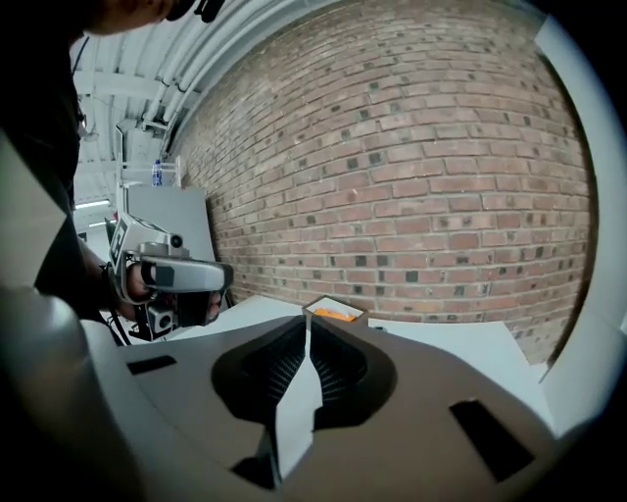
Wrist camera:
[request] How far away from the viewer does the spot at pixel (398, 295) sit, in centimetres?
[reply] That's 48.4 cm.
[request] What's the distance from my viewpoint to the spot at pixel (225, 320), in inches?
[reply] Its depth is about 24.7 in.
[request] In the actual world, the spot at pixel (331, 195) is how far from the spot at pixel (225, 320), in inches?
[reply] Around 29.6 in.
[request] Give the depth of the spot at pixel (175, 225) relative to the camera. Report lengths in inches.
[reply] Estimated at 27.7 in.
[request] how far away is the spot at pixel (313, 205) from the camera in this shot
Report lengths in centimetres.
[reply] It's roughly 58.0 cm from the lens.
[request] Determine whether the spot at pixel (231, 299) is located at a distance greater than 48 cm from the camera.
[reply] yes
